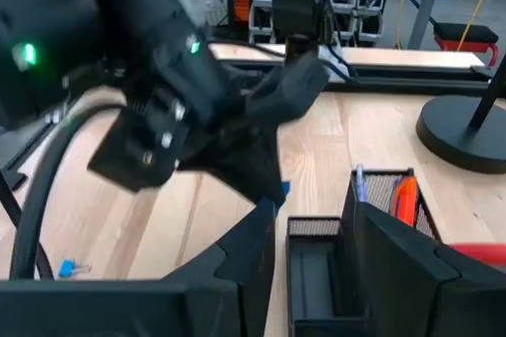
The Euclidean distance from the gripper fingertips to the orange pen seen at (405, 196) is 158 millimeters.
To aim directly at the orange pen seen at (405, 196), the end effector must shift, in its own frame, down.
